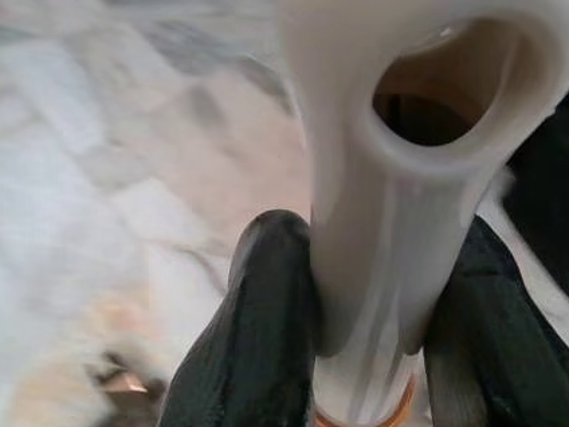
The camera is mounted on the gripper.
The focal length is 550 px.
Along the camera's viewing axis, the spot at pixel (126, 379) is 80.9 centimetres out.
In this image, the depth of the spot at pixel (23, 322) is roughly 90.0 centimetres.
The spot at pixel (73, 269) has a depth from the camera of 95.9 centimetres.
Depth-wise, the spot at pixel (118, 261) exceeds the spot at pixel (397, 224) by 91.5 centimetres.
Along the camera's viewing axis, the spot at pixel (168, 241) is 101.8 centimetres out.
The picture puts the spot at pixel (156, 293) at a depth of 95.5 centimetres.
